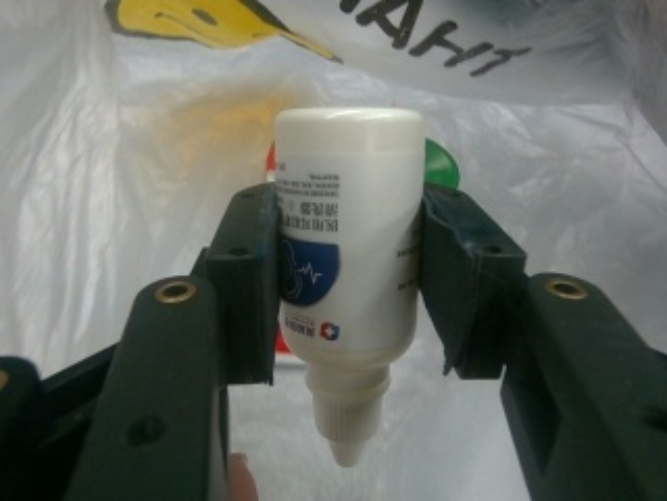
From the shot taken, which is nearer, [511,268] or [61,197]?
[511,268]

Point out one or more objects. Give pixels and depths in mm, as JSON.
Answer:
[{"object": "white dropper bottle", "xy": [347, 251], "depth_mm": 88}]

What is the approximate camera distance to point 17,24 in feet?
0.908

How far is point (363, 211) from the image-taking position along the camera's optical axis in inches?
3.40

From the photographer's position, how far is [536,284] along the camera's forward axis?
0.066m

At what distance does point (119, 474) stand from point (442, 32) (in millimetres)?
189

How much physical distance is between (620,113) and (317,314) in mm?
269

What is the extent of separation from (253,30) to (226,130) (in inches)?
2.40

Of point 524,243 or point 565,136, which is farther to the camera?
point 565,136

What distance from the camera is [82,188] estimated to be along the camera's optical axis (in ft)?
0.693

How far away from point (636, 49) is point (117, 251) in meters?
0.222

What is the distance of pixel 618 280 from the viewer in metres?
0.226

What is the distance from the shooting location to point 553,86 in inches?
8.41

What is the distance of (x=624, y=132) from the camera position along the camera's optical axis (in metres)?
0.276

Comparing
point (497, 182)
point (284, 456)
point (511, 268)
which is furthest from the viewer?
point (497, 182)

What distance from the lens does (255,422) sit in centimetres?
16.4

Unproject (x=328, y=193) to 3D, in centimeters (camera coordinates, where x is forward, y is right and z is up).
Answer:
(8.7, -0.1, 1.1)

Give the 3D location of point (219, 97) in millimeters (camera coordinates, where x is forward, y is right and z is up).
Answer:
(267, -68, 91)
